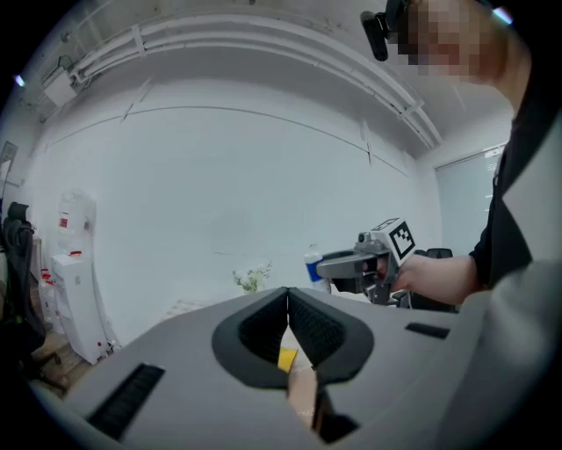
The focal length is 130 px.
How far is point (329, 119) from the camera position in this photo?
1.09 meters

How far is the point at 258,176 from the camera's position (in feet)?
2.80

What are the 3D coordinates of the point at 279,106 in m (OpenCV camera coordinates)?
(-0.027, -1.038, 0.951)

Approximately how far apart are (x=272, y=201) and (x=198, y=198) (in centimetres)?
47.6

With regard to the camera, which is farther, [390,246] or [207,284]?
[207,284]

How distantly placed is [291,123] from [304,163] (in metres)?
0.39

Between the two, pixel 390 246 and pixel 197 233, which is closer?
pixel 390 246

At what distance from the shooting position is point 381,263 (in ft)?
0.64

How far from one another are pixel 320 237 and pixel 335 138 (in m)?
0.94

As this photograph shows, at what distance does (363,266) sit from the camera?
192 millimetres

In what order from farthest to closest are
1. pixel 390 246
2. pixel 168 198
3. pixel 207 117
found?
pixel 207 117 > pixel 168 198 > pixel 390 246

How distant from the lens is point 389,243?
0.596ft

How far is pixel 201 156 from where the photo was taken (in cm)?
76.1

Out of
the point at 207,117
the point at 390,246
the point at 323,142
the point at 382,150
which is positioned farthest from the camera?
the point at 382,150

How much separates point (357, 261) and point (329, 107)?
5.452 feet

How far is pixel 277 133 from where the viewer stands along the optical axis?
0.92 metres

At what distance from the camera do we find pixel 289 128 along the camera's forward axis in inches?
37.42

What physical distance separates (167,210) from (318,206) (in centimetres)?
103.2

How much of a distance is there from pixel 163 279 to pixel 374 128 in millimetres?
2613

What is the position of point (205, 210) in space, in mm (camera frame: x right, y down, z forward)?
(-474, -82, 751)

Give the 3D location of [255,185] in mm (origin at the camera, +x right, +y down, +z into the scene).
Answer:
(-176, -250, 846)

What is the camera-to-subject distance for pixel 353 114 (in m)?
1.23
